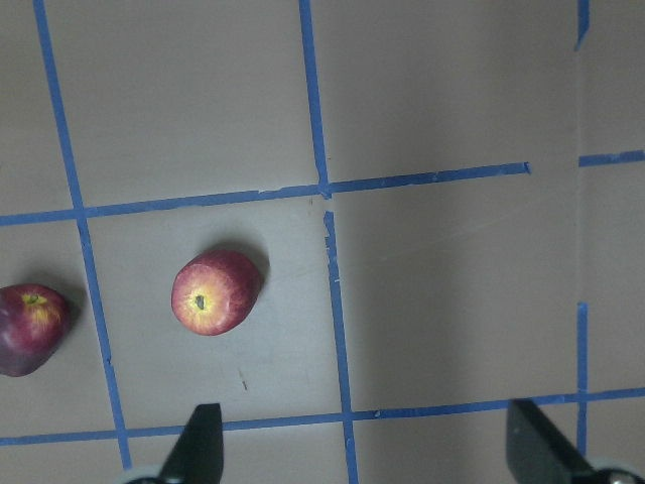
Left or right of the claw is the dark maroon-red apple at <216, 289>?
left
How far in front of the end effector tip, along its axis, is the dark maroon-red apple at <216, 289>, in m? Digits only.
0.238
